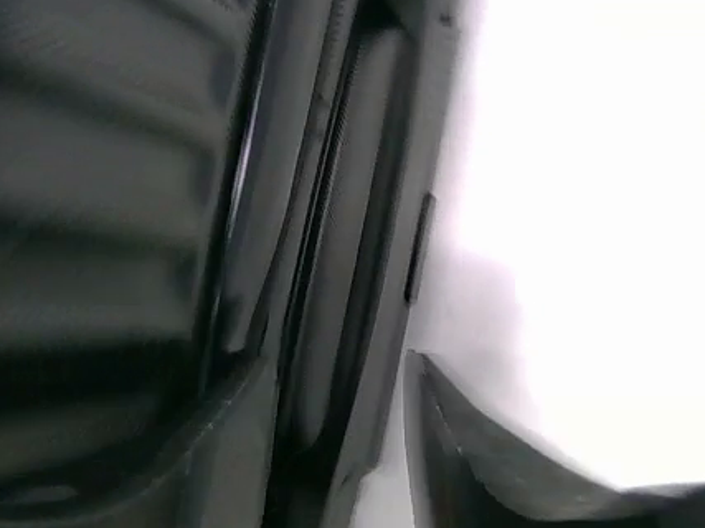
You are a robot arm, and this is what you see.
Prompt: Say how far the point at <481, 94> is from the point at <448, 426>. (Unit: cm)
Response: 18.5 cm

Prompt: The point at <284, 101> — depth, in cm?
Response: 13.6 cm

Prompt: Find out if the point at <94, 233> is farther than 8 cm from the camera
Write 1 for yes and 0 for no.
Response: 1

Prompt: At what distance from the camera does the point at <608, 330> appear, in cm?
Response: 22.6 cm

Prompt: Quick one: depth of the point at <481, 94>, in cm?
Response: 25.5 cm

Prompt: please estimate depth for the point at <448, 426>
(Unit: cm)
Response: 9.8 cm

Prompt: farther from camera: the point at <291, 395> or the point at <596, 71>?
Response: the point at <596, 71>

